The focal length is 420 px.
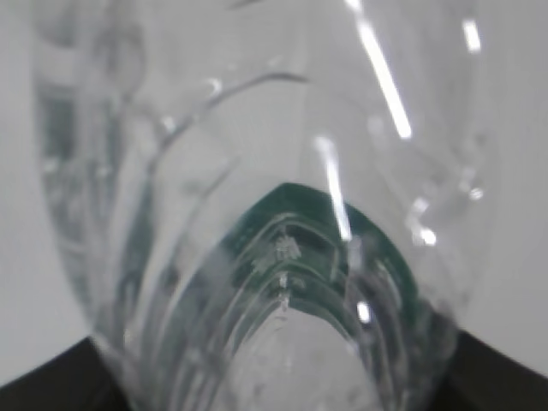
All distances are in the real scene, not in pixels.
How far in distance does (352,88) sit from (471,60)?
99mm

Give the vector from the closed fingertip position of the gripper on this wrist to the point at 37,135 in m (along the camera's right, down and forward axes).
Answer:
(-0.171, -0.065, 0.185)

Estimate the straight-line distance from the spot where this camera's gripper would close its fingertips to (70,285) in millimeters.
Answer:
326

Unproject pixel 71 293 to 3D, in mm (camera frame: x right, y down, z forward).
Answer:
(-187, 94, 388)

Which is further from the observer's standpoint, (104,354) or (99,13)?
(99,13)

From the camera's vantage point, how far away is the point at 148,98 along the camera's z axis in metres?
0.343

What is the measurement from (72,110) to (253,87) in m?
0.141

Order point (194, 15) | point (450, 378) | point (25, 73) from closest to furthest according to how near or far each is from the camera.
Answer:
point (450, 378) < point (25, 73) < point (194, 15)

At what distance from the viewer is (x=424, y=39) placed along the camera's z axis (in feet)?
1.151

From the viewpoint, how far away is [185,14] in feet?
1.101

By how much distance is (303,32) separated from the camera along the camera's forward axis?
348mm

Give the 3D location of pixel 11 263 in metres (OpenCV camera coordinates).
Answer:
(-0.197, 0.054, 0.315)

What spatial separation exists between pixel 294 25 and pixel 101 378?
12.87 inches

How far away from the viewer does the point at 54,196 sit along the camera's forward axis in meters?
0.330

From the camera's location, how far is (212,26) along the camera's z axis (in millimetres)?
341

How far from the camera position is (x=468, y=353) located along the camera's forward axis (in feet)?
0.244

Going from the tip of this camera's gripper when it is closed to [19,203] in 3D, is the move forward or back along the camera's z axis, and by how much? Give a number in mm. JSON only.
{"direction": "forward", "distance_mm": 185}

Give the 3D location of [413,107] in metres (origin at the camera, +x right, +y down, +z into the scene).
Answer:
(0.119, -0.072, 0.365)

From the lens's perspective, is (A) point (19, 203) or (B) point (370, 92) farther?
(B) point (370, 92)

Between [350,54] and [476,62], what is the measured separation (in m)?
0.103

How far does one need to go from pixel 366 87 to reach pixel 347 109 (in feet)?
0.080

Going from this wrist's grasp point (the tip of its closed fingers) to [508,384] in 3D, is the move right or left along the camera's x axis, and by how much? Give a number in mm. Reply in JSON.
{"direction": "right", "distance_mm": 36}

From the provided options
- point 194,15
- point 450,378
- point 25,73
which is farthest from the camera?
point 194,15

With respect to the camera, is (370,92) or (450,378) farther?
(370,92)

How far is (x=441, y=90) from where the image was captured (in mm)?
360

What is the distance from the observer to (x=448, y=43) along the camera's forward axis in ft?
1.151

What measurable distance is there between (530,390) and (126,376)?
0.209ft
